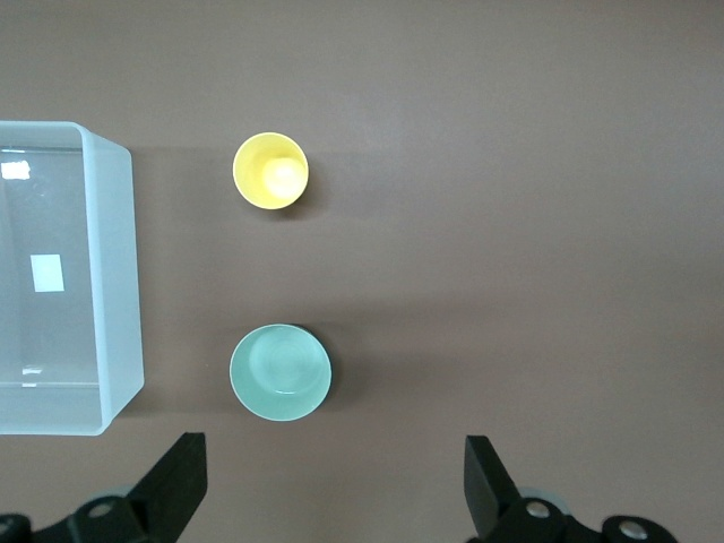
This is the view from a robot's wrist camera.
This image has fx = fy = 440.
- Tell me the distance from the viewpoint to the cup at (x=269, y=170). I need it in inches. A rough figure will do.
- 20 in
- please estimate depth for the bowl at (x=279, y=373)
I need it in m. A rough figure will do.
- 0.55 m
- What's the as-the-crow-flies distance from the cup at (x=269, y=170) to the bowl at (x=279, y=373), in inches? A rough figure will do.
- 10 in
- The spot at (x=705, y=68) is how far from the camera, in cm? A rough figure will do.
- 50 cm
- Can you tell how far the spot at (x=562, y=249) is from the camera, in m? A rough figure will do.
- 0.53 m
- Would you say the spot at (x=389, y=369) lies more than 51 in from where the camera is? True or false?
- False
